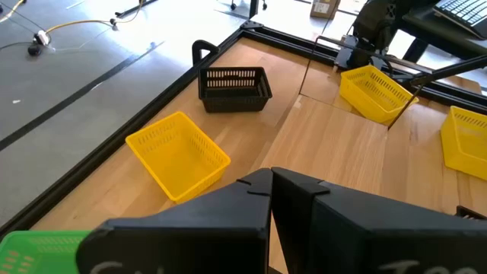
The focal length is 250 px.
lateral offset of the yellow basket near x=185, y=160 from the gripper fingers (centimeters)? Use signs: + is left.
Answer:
12.4
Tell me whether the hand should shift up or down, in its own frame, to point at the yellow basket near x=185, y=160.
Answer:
down
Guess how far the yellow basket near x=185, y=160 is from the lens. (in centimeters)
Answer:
46.2
